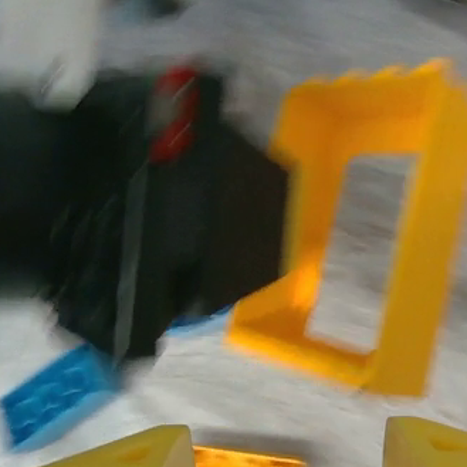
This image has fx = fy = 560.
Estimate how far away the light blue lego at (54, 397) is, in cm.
30.7
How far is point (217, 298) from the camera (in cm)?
15.1
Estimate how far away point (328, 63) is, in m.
0.318
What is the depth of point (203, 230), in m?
0.143
